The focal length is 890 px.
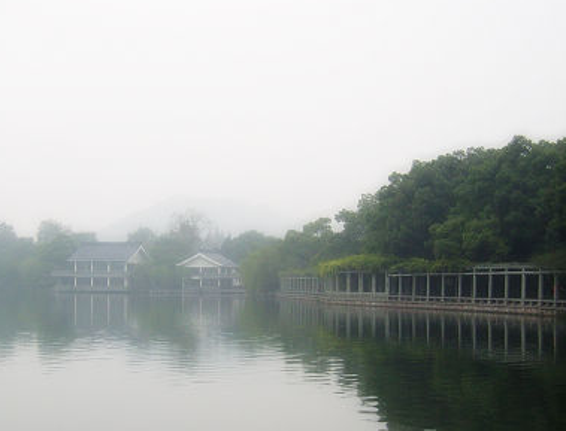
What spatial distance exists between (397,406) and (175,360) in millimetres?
6870

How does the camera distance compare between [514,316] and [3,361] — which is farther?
[514,316]

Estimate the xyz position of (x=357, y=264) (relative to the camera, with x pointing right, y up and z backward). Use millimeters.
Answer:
(4003, -2697, -48434)

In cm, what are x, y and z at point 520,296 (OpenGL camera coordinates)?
(1002, -346, -3838)

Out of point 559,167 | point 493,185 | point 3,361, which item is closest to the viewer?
point 3,361

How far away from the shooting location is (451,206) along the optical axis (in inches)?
1751

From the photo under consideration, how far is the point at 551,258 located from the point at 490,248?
18.5ft

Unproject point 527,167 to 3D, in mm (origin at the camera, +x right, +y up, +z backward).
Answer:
(10207, 1925, -38503)

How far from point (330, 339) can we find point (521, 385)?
34.4 feet

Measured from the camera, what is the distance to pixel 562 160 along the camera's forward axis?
31.3 m

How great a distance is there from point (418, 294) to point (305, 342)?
76.4 ft

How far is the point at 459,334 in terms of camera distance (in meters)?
25.2

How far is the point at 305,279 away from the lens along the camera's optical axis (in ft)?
214

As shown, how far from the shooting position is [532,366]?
1657cm

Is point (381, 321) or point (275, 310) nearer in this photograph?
point (381, 321)

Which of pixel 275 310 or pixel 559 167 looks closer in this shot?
pixel 559 167

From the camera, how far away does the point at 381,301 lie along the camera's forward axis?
157 ft

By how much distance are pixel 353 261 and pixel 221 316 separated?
559 inches

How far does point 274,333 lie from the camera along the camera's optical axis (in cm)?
2654

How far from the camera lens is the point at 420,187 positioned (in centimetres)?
4571

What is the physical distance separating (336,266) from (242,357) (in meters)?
32.9

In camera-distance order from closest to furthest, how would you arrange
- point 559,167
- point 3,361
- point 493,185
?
point 3,361
point 559,167
point 493,185

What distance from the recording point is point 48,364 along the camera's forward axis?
1644 centimetres
